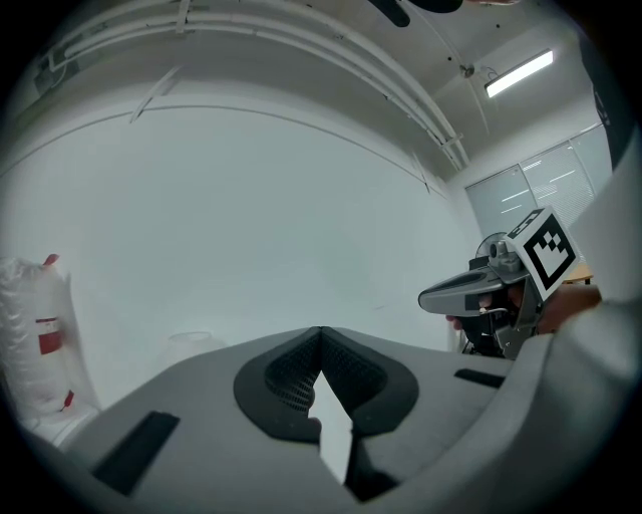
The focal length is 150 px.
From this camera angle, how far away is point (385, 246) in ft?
2.70

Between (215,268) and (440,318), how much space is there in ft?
5.05

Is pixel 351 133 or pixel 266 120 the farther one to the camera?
pixel 351 133

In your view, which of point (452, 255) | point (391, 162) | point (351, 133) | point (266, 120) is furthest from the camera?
point (452, 255)

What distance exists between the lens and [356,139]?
1.01 meters

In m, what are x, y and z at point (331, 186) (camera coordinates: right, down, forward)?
(0.064, -0.351, 0.738)

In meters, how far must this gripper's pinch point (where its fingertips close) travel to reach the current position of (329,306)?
0.49

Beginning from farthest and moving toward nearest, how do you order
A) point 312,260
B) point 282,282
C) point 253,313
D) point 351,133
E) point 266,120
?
point 351,133 → point 266,120 → point 312,260 → point 282,282 → point 253,313

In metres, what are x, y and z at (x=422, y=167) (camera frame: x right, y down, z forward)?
(1.442, -1.215, 1.692)

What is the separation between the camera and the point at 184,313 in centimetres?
34.3

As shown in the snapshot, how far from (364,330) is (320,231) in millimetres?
486

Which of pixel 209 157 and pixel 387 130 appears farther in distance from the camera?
pixel 387 130

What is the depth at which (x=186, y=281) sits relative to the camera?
368 mm

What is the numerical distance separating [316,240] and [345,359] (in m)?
0.56

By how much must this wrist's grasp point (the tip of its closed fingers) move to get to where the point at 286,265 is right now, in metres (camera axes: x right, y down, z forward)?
(-0.126, -0.013, 0.425)

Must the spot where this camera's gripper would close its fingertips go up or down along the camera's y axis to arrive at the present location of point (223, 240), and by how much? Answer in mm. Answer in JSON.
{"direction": "up", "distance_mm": 99}

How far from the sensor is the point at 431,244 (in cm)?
115.6

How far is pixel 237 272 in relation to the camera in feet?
1.48

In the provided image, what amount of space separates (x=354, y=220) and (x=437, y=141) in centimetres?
200.9

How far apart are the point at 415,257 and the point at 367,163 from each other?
0.76 meters

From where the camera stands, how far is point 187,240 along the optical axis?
0.39m

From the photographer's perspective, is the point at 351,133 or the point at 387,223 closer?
the point at 387,223

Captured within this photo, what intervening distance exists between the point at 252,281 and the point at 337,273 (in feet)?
1.10

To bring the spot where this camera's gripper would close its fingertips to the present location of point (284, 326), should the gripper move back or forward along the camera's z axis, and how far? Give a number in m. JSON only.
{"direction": "forward", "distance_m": 0.368}

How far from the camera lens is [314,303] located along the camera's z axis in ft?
1.80

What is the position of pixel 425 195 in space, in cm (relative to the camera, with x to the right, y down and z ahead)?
(116.7, -64.8, 139.5)

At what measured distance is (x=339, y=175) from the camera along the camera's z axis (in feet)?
2.60
